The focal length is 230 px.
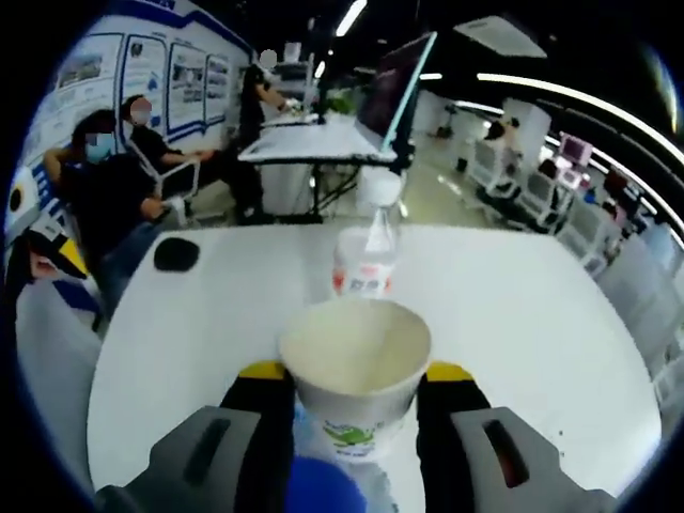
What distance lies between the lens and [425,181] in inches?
124.89

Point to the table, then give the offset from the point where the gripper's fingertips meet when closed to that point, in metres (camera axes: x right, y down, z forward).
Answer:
(514, 321), offset (0.250, 0.042, 0.161)

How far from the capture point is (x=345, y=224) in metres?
0.441

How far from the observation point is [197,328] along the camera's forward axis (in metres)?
0.222

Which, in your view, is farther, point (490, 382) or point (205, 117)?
point (205, 117)

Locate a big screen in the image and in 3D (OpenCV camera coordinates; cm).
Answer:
(391, 92), at (7.2, -31.0, 33.0)

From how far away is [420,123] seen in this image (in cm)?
429.2

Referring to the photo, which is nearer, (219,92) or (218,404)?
(218,404)

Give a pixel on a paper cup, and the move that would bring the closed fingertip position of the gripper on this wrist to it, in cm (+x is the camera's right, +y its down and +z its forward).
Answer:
(357,357), offset (-0.9, -1.8, -4.6)

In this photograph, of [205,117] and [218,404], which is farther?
[205,117]

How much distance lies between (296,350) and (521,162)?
308.5cm

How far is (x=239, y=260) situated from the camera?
0.326 m

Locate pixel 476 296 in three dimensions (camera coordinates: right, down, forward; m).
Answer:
(0.200, 0.058, 0.326)

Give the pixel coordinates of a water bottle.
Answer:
(368, 257)

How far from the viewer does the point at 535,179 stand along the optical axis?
1746mm

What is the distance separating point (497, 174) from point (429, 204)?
2.968ft

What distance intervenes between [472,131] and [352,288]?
5132mm

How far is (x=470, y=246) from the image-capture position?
17.52 inches

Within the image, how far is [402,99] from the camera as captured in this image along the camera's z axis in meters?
0.281

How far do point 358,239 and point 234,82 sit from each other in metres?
4.354

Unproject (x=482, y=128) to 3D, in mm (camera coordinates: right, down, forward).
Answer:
(2661, -2704, 3511)
